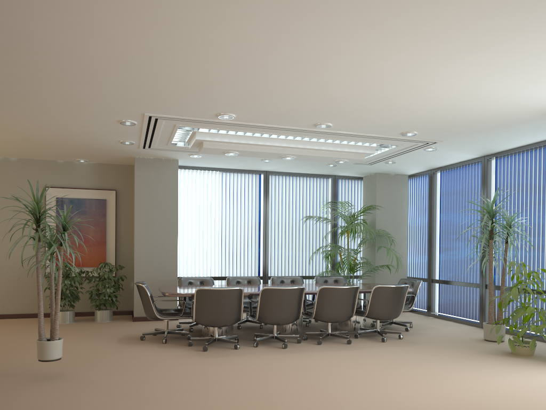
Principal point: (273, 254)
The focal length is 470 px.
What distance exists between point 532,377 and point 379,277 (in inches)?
205

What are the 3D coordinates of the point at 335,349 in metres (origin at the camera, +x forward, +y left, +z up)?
(6.44, -0.86, -1.29)

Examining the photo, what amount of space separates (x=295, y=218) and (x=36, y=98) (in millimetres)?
6101

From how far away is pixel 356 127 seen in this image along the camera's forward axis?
6.44 meters

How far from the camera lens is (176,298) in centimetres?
892

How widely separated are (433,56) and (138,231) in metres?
6.17

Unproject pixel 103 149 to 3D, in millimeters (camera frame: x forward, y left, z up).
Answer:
(8074, 2916, 1807)

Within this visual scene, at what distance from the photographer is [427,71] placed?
4409 mm

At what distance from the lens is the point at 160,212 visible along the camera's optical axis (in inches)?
347

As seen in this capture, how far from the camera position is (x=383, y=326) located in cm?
798

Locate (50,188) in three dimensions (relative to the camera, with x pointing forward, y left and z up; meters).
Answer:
(9.04, 4.27, 1.27)

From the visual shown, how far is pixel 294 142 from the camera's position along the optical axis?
7.26m

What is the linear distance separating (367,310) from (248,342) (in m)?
1.83

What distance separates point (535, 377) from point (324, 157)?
432cm

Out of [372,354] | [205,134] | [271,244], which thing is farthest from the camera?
[271,244]

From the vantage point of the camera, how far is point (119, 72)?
4524mm

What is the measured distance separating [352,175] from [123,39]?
7404 millimetres

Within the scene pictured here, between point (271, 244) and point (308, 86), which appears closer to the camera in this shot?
point (308, 86)

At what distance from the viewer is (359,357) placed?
5943 mm

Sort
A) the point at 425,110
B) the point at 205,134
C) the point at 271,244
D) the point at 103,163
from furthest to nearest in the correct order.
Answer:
the point at 271,244, the point at 103,163, the point at 205,134, the point at 425,110

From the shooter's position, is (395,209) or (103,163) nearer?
(103,163)

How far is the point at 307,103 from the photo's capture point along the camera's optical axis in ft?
17.7

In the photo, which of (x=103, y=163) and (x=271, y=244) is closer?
(x=103, y=163)
